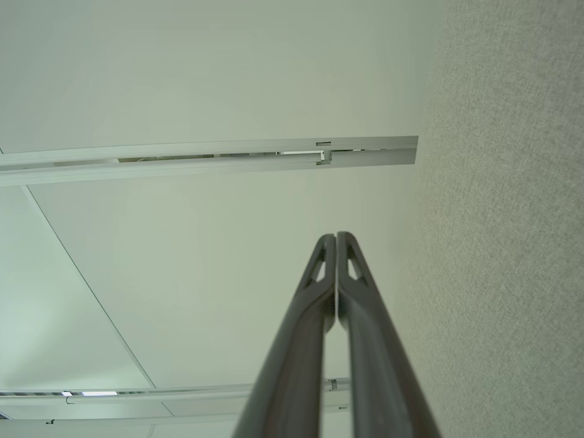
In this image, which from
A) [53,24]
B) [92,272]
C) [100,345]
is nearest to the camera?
[53,24]

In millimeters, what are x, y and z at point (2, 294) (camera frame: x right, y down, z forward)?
(-944, 246, 1044)

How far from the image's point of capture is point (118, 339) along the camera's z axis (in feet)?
3.922

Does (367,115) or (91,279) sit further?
(91,279)

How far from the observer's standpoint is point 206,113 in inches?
27.71

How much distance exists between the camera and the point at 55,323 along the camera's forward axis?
1.134 meters

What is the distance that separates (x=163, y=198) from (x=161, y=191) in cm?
2.0

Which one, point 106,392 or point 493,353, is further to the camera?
point 106,392

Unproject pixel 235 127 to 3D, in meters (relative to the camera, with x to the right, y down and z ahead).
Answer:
(-0.131, -0.214, 0.716)

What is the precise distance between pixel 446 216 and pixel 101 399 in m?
1.704

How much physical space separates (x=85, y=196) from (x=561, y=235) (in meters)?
1.013

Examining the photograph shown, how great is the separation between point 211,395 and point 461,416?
4.313 feet

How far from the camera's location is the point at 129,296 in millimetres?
1086

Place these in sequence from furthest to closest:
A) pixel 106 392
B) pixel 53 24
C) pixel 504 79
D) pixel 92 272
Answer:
pixel 106 392 > pixel 92 272 > pixel 53 24 > pixel 504 79

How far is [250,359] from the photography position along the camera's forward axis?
124.9cm

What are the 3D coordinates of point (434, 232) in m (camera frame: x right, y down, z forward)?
(0.156, 0.015, 0.316)

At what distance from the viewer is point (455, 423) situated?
27.6 cm

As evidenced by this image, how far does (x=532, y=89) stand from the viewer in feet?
0.523

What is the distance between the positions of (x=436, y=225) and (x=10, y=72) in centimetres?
93.4

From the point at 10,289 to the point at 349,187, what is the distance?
114.3 centimetres

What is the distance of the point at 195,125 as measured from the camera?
721 millimetres

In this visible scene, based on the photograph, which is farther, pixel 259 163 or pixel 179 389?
pixel 179 389

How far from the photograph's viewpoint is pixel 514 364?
0.185 metres
